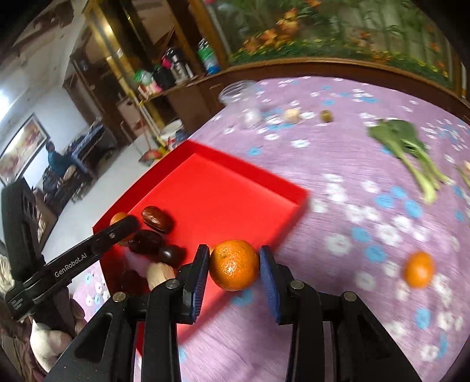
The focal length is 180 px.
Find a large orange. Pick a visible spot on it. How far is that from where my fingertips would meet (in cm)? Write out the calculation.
Where the fingertips would meet: at (233, 252), depth ~ 12.9 cm
Large orange: at (234, 263), depth ~ 10.9 cm
Forward = object depth - fingertip depth = 10.9 - 12.9 = -2.0 cm
Right of the fingertips ~ 0.0 cm
Down from the fingertips ~ 0.2 cm
Distance = sqrt(forward**2 + right**2 + down**2) = sqrt((-2.0)**2 + 0.0**2 + 0.2**2) = 2.0 cm
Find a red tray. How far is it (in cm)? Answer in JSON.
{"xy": [217, 198], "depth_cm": 24.0}
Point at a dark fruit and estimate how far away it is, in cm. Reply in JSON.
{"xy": [159, 220], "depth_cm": 22.0}
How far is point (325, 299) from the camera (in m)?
0.068
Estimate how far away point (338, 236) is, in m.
0.159
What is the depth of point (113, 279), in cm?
18.8
